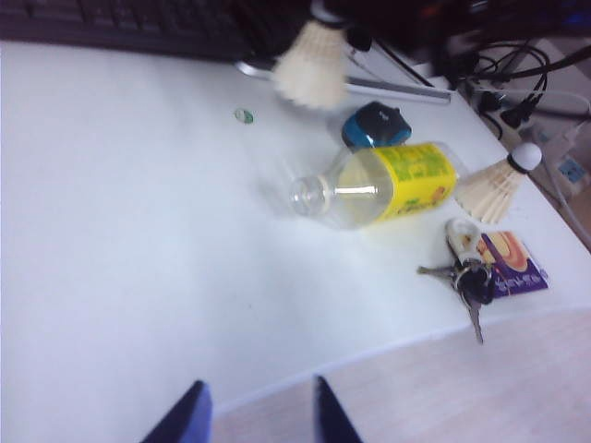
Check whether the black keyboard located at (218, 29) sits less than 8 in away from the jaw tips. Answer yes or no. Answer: No.
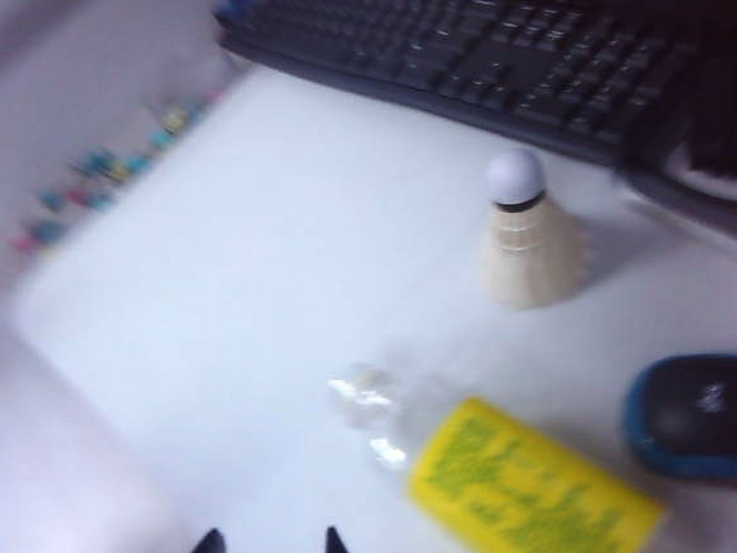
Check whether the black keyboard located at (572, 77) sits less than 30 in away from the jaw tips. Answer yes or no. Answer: Yes.
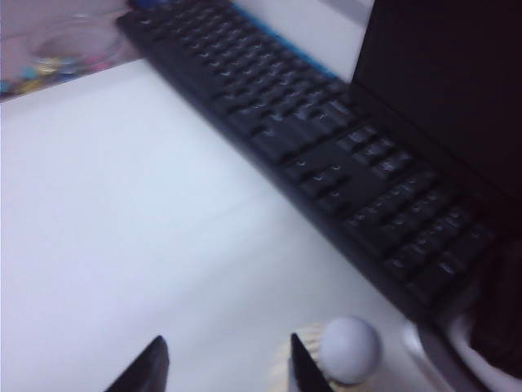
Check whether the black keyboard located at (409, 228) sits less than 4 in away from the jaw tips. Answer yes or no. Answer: No.
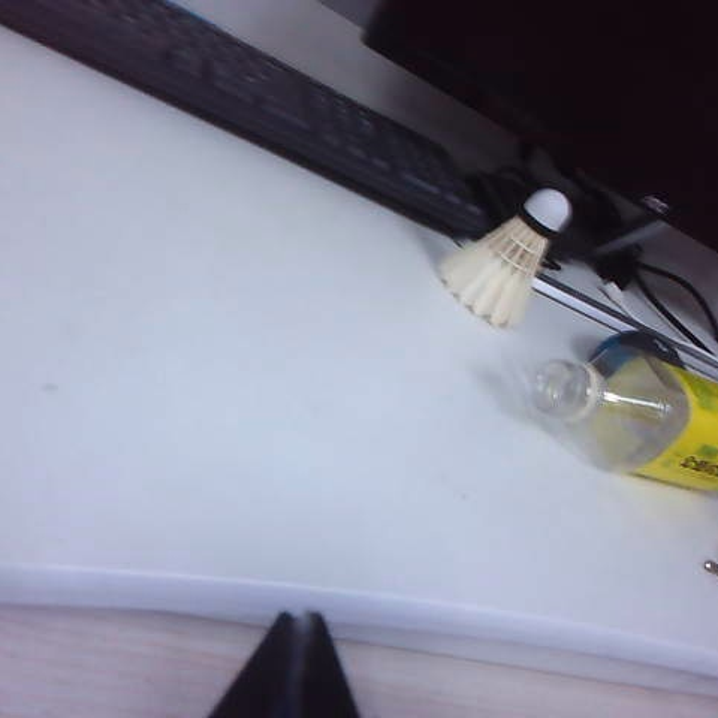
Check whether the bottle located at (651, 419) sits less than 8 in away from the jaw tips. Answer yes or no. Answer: No.
